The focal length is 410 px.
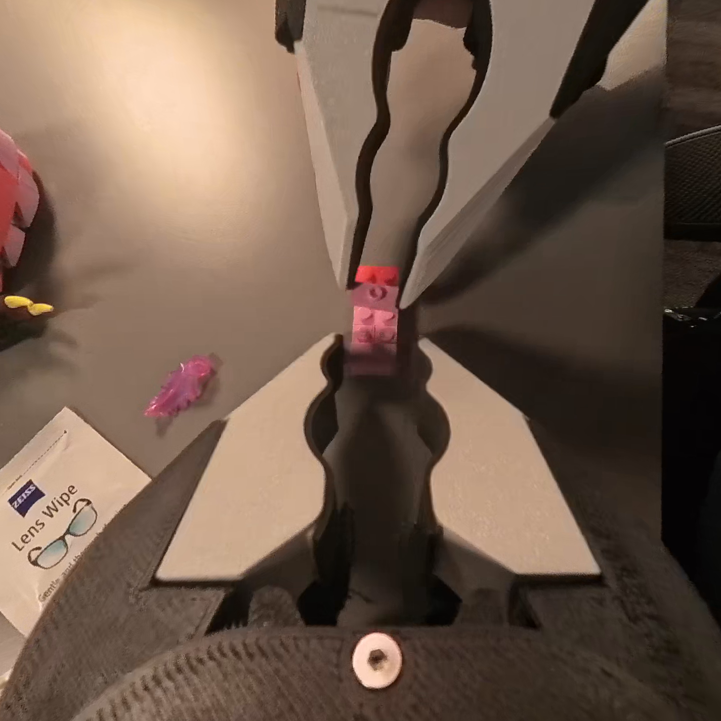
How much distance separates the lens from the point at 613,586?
58 millimetres

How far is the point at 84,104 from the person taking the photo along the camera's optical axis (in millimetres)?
200

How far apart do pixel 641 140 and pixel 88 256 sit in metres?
0.242

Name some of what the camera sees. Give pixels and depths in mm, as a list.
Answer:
- grey table (160,108): 198 mm

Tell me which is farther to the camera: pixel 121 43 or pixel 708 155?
pixel 708 155

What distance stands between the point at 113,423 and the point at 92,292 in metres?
0.054

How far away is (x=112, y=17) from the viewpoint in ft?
0.714

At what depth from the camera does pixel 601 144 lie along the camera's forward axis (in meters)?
0.181

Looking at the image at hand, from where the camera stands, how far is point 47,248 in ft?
0.575

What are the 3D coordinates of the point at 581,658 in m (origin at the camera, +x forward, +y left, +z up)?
(0.047, -0.028, -0.037)

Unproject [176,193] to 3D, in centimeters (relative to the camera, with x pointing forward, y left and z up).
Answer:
(18.2, 7.6, 6.9)

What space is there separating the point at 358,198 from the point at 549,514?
93 mm

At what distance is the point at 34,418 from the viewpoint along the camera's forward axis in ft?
0.499

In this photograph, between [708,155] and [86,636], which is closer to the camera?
[86,636]

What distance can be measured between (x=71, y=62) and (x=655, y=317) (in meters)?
0.283

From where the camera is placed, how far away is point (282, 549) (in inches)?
2.60

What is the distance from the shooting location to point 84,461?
0.475ft
